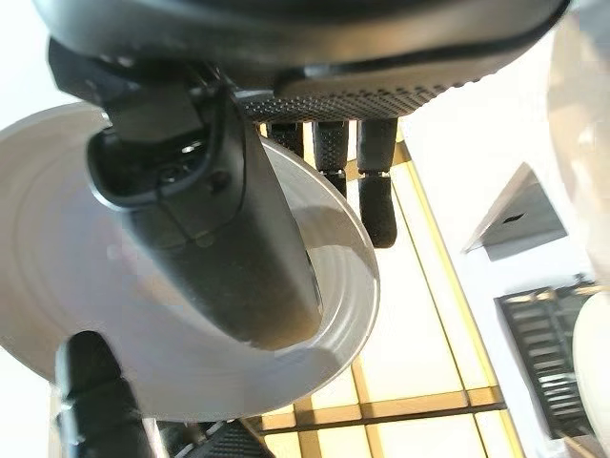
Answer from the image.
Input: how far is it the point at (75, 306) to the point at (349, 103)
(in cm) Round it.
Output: Approx. 17 cm
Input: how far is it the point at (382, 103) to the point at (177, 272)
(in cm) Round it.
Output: Approx. 6 cm
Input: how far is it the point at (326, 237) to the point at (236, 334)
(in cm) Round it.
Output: Approx. 6 cm
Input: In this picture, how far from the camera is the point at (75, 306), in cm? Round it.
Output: Approx. 15 cm
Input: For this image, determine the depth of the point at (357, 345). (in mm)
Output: Approx. 150 mm
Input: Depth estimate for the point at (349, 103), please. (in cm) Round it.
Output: Approx. 7 cm
